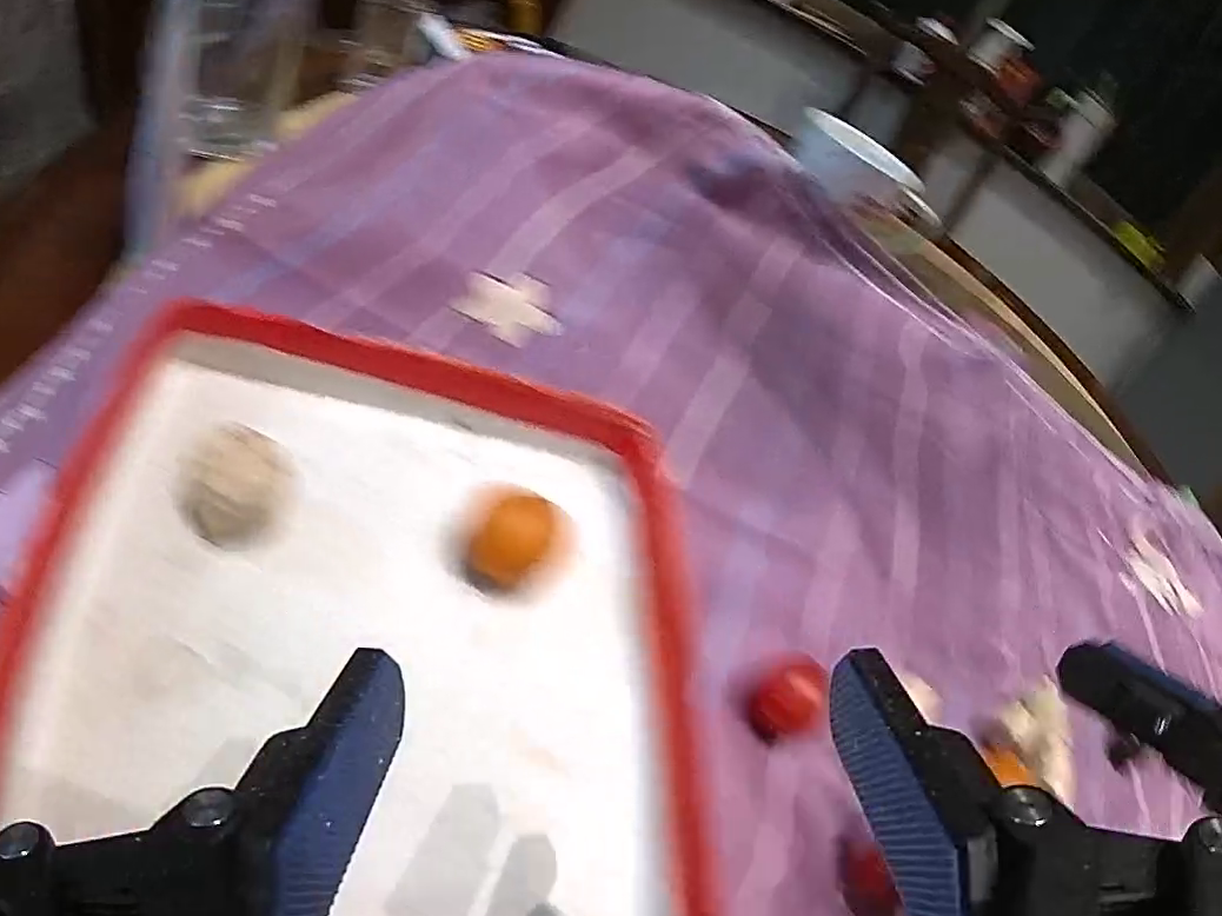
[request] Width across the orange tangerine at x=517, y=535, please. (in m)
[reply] That'd be about 0.029 m.
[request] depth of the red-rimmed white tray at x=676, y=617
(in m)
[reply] Looks like 0.241 m.
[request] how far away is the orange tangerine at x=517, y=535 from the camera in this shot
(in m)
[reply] 0.233 m from the camera.
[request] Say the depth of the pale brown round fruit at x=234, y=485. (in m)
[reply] About 0.201 m from the camera.
